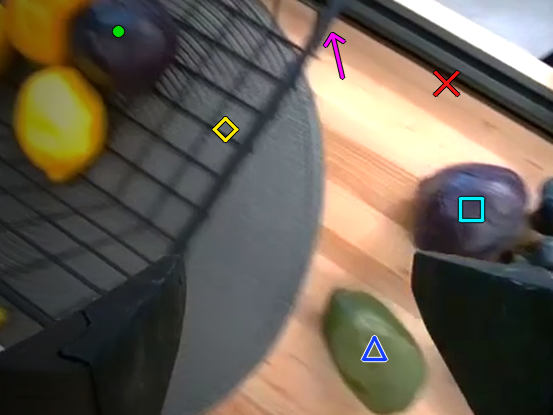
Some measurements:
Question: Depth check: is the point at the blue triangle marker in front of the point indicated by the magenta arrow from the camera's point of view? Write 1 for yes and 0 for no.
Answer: 1

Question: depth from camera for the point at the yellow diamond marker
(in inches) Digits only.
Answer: 11.6

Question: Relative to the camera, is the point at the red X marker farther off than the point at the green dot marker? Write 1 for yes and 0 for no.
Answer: 1

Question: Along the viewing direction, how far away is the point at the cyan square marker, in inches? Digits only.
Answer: 9.0

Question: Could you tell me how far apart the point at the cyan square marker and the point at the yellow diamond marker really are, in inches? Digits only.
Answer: 6.3

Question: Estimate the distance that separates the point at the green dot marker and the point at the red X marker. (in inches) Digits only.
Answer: 8.2

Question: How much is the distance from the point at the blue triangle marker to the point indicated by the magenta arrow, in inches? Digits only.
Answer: 8.0

